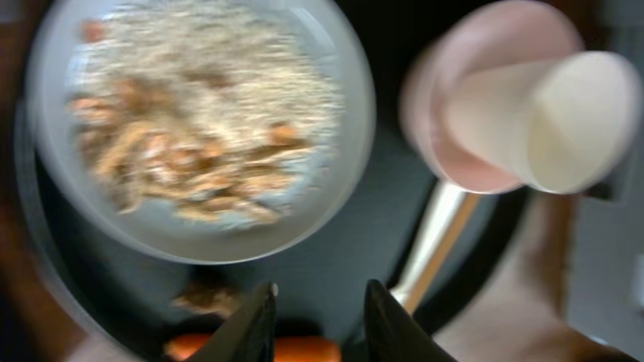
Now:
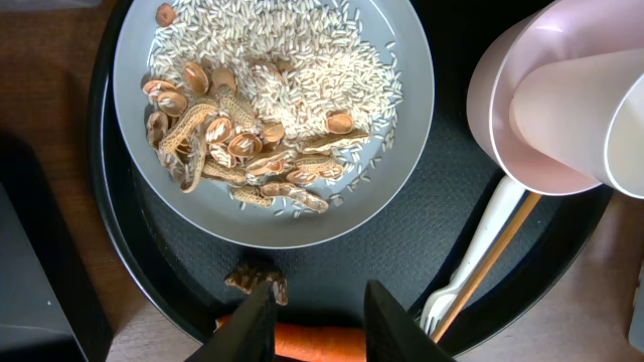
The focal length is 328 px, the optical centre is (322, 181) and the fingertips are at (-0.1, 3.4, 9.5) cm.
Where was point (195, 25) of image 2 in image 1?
[128, 41]
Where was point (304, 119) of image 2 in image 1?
[247, 132]
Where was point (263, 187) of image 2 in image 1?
[208, 202]
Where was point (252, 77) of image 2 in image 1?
[190, 93]
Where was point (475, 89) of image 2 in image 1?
[411, 97]
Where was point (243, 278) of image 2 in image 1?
[195, 295]
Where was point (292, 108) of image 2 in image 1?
[234, 122]
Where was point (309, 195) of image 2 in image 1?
[257, 207]
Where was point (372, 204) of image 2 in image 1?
[322, 211]
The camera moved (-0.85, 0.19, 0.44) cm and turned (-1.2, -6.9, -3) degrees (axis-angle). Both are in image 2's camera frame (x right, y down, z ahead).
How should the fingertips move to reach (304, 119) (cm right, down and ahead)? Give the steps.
Same point in image 1: (247, 132)
Lens distortion: small
With the camera's turn undone = (247, 132) rotated by (1.2, 6.9, 3) degrees = (290, 123)
Shift in x = 290 − 304 = -14 px
Pixels from centre = 290 − 322 = -32 px
Depth = (focal length × move right − pixels from centre × move ahead) ÷ shift = (328 × (-0.85) − (-32) × 0.44) ÷ (-14) = (-278.8 − (-14.08)) ÷ (-14) = -264.72 ÷ (-14) = 18.9 cm
Right of the camera = (x − centre x) × depth ÷ focal length = (304 − 322) × 18.9 ÷ 328 = -1.0 cm
Down from the camera = (y − centre y) × depth ÷ focal length = (119 − 181) × 18.9 ÷ 328 = -3.6 cm
Offset = (right, down, depth) − fingertips = (-1.0, -3.6, 18.9) − (-0.1, 3.4, 9.5) = (-0.9, -7.0, 9.4) cm
Between the fingers? no
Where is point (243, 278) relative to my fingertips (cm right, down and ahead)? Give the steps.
Same point in image 1: (195, 295)
Lens distortion: small
With the camera's turn undone = (195, 295) rotated by (1.2, 6.9, 3) degrees = (234, 278)
Shift in x = 234 − 243 = -9 px, too small to triangulate
Depth by eye ≈ 22.4 cm
Right of the camera = (x − centre x) × depth ÷ focal length = (243 − 322) × 22.4 ÷ 328 = -5.4 cm
Down from the camera = (y − centre y) × depth ÷ focal length = (278 − 181) × 22.4 ÷ 328 = 6.6 cm
Offset = (right, down, depth) − fingertips = (-5.4, 6.6, 22.4) − (-0.1, 3.4, 9.5) = (-5.3, 3.2, 12.9) cm
Between the fingers? no
